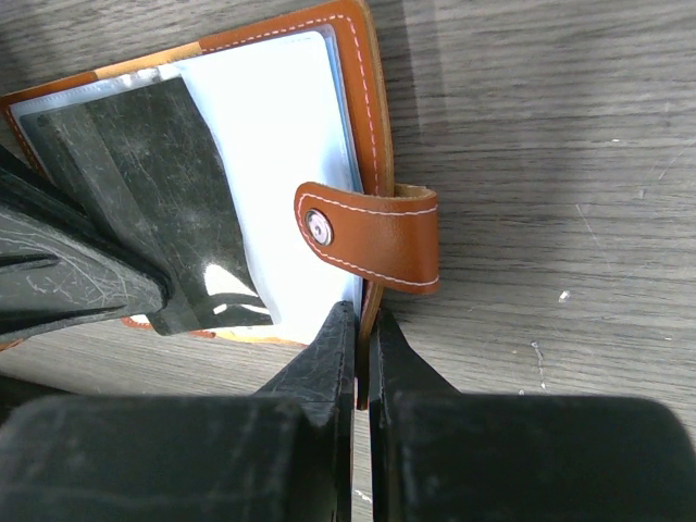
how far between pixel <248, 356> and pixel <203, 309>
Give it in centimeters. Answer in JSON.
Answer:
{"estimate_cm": 3.1}
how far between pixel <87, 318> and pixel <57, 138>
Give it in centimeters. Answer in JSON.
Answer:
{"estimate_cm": 6.1}
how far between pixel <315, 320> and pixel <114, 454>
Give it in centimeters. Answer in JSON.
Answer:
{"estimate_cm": 12.6}
